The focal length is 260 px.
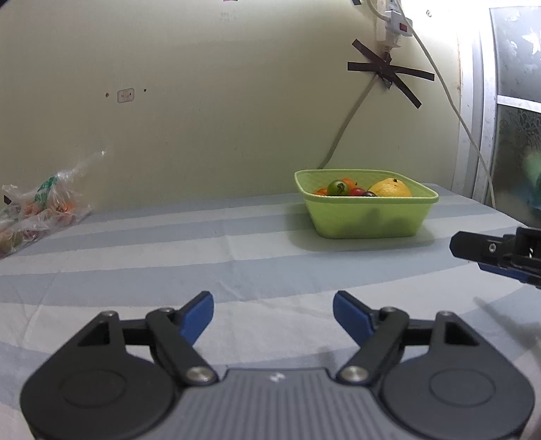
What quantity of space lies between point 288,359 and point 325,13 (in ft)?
1.817

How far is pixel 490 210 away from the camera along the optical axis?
375mm

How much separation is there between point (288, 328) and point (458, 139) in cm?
66.7

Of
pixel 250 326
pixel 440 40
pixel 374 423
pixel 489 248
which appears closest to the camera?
pixel 374 423

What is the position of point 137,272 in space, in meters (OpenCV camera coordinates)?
(-0.138, 0.052, 0.244)

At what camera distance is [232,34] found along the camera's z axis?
0.380 m

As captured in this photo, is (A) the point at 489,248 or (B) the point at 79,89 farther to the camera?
(B) the point at 79,89

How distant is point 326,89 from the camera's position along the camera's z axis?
447 mm

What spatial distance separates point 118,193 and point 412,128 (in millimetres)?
637

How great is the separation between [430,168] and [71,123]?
0.803 metres

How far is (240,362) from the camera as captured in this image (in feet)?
0.479

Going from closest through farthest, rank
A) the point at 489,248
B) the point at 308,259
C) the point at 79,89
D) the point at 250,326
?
the point at 489,248
the point at 250,326
the point at 308,259
the point at 79,89

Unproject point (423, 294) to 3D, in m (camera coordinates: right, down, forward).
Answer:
(0.133, 0.063, 0.192)

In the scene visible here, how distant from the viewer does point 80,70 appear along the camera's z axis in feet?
1.107

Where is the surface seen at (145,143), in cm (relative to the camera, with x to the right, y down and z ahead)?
(-22.8, -14.2, 42.6)

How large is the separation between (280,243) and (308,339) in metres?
0.141

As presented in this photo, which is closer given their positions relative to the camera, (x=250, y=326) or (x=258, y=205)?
(x=250, y=326)

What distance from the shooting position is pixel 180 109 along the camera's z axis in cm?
41.7

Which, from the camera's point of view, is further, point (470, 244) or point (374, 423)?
point (470, 244)

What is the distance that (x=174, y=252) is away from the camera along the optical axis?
280 mm

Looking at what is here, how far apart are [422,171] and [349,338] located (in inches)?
21.30

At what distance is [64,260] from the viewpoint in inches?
10.46

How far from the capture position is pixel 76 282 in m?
0.221
